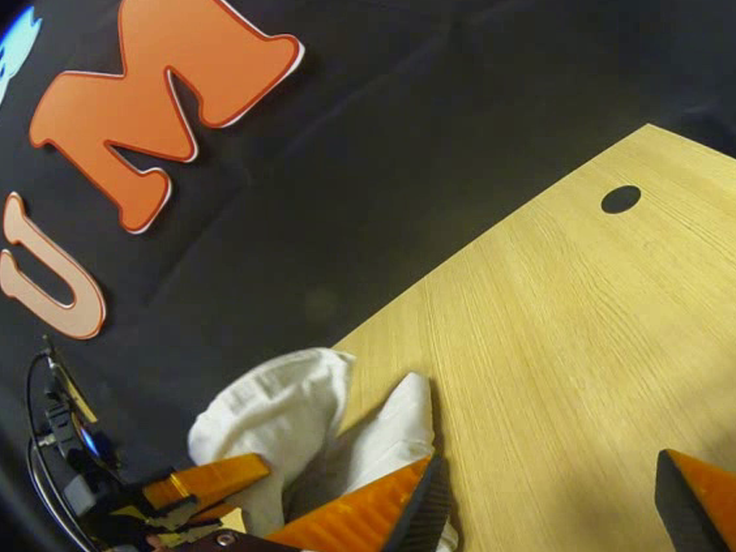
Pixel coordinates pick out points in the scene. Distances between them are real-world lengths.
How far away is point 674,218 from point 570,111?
0.23 m

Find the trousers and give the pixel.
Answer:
(294, 423)

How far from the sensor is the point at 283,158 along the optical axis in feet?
1.64

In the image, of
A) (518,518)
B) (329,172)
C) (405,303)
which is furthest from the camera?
(405,303)

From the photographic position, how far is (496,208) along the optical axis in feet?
1.85

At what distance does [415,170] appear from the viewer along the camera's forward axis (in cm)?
52.1

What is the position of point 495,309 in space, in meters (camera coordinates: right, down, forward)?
(0.142, 0.044, 0.453)

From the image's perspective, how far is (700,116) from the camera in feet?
1.40

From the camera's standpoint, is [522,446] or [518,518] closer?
[518,518]

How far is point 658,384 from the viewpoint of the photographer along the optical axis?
24.2 cm

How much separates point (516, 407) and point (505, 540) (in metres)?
0.14

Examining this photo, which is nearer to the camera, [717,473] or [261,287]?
[717,473]

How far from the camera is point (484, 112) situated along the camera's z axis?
0.47 metres

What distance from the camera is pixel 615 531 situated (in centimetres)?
19.4

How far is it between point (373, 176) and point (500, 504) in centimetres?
43.5

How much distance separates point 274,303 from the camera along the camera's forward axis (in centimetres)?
65.7

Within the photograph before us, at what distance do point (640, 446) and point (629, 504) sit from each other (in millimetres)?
49

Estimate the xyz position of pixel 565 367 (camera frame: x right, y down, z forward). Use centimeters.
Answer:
(16.7, 9.2, 32.5)
